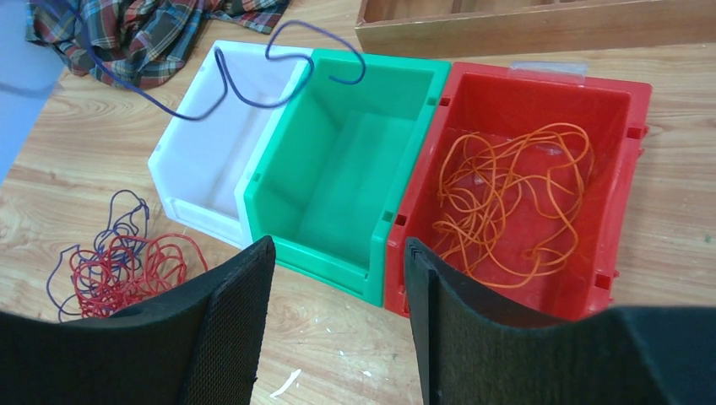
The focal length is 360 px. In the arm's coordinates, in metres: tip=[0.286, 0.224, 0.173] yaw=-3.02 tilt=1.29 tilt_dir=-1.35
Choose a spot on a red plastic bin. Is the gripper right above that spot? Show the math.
Red plastic bin: at (498, 103)
Going straight down, the gripper lands at: (415, 301)
Gap right in the image ≈ 0.081 m
Gap up in the image ≈ 0.130 m
Image right, in the arm's axes = (cos(yaw), sin(yaw)) = (cos(-3.02), sin(-3.02)) = (-0.993, -0.121)
Image up, in the arm's axes = (-sin(yaw), cos(yaw)) = (0.121, -0.993)
Move = gap right · image right + gap up · image up = 0.081 · (-0.993, -0.121) + 0.130 · (0.121, -0.993) = (-0.065, -0.139) m
New position = tip + move = (0.286, 0.224) + (-0.065, -0.139) = (0.221, 0.085) m
Distance to move = √((-0.065)² + (-0.139)²) = 0.153 m
Lined up (within 0.02 m)? 0.153 ≥ 0.02, so no
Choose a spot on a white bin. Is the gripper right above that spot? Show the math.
White bin: at (207, 153)
Going straight down, the gripper lands at: (415, 301)
Gap right in the image ≈ -0.202 m
Gap up in the image ≈ 0.154 m
Image right, in the arm's axes = (cos(yaw), sin(yaw)) = (cos(-3.02), sin(-3.02)) = (-0.993, -0.121)
Image up, in the arm's axes = (-sin(yaw), cos(yaw)) = (0.121, -0.993)
Move = gap right · image right + gap up · image up = -0.202 · (-0.993, -0.121) + 0.154 · (0.121, -0.993) = (0.219, -0.128) m
New position = tip + move = (0.286, 0.224) + (0.219, -0.128) = (0.505, 0.096) m
Distance to move = √(0.219² + (-0.128)²) = 0.254 m
Lined up (within 0.02 m)? 0.254 ≥ 0.02, so no
